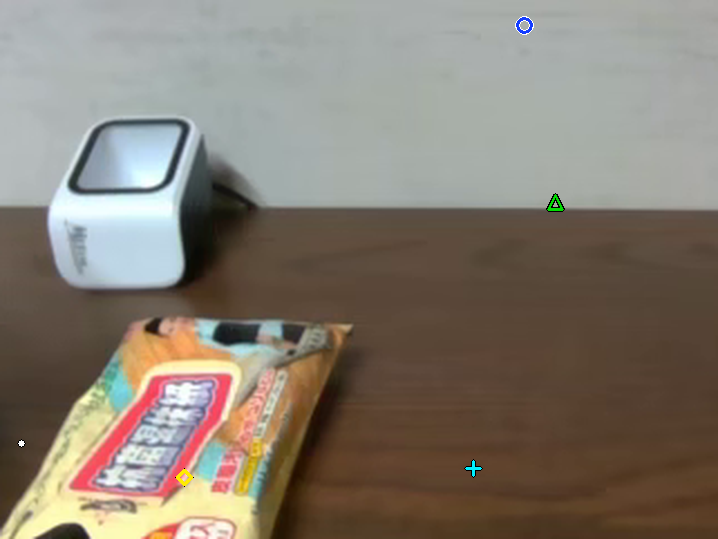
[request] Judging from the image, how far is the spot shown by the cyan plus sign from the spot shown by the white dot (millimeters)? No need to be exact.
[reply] The actual distance between the spot shown by the cyan plus sign and the spot shown by the white dot is close to 227 millimetres.
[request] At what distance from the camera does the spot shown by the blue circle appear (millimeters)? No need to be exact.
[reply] The camera is separated from the spot shown by the blue circle by 533 millimetres.
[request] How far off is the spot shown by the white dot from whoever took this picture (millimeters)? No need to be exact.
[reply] Measured from the camera, the spot shown by the white dot is 383 millimetres away.
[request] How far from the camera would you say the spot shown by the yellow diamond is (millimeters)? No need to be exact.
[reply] The photo places the spot shown by the yellow diamond at a depth of 291 millimetres.
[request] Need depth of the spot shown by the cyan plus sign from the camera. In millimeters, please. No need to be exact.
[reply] The photo places the spot shown by the cyan plus sign at a depth of 331 millimetres.
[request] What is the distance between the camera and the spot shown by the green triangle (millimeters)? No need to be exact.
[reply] Looking through the camera, the spot shown by the green triangle is about 591 millimetres away.
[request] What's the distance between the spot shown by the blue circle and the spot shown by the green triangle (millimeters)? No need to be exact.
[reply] The distance from the spot shown by the blue circle to the spot shown by the green triangle is 142 millimetres.
